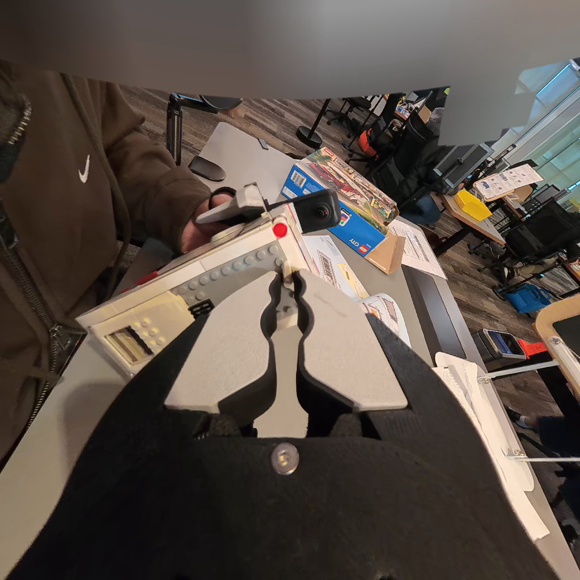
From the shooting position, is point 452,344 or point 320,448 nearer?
point 320,448

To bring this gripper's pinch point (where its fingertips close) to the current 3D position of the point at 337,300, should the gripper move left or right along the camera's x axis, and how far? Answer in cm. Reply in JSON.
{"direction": "right", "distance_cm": 2.1}

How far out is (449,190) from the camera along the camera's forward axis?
7.107ft

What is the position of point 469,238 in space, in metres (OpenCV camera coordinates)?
(3.115, -0.887, 4.214)

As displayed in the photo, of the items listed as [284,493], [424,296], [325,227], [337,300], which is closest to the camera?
[284,493]

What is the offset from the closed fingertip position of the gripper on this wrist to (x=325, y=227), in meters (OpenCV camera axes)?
(0.045, -0.069, 0.156)

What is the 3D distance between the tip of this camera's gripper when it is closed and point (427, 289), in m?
0.64

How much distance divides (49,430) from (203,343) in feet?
0.79

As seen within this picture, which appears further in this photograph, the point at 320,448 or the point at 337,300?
the point at 337,300

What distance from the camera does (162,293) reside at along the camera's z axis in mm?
150

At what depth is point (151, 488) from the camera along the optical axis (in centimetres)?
4.6

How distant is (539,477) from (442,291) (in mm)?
2073

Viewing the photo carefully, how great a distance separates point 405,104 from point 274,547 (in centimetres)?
509.6

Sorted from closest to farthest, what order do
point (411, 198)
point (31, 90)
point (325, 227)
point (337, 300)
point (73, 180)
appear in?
point (337, 300) < point (31, 90) < point (73, 180) < point (325, 227) < point (411, 198)

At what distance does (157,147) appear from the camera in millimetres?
331

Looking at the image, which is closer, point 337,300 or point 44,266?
point 337,300

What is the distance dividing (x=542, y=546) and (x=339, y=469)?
610mm

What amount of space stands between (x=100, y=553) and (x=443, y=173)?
241.5 cm

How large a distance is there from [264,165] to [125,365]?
23.53 inches

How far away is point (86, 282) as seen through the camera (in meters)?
0.23

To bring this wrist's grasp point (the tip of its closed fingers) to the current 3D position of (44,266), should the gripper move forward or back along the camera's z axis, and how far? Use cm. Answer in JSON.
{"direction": "forward", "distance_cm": 3.3}

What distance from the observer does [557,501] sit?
4.968ft

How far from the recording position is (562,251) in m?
2.96

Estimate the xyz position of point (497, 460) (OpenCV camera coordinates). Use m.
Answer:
(0.355, 0.292, 0.417)

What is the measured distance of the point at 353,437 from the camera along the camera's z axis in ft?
0.18

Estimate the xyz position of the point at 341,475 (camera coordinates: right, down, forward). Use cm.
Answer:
(1.0, 3.6, 4.7)

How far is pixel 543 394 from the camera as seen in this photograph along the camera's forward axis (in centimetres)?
242.1
